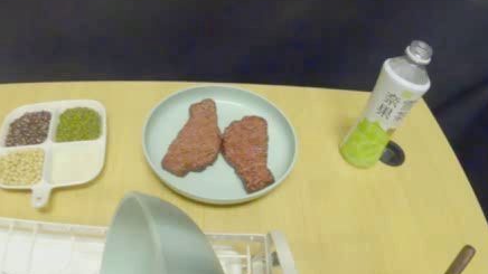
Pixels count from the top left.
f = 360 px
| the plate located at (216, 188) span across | 20.7 cm |
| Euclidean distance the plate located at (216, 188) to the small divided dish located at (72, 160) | 19.5 cm |
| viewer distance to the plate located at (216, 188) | 44.3 cm |
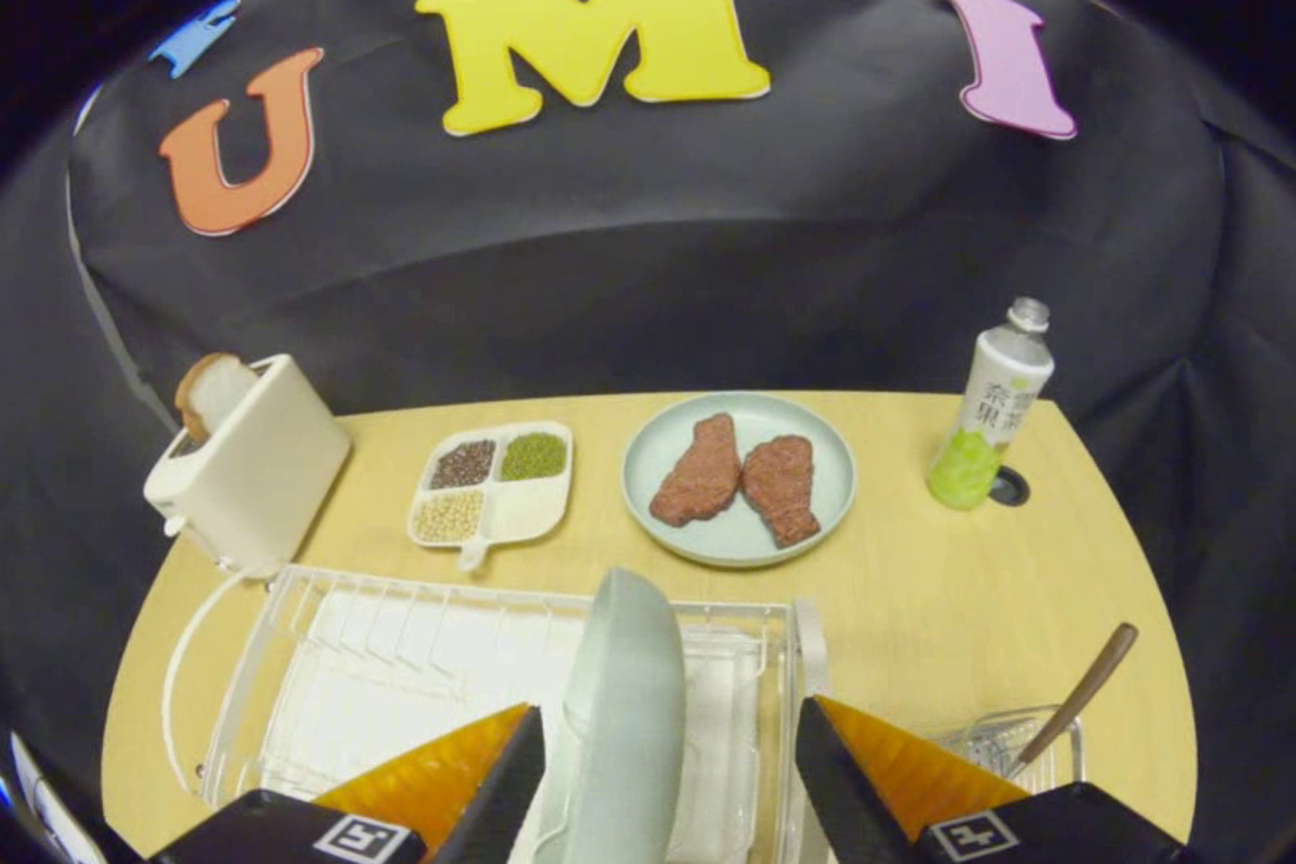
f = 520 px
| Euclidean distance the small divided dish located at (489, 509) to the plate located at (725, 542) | 21.5 cm |
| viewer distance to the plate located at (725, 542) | 41.1 cm |
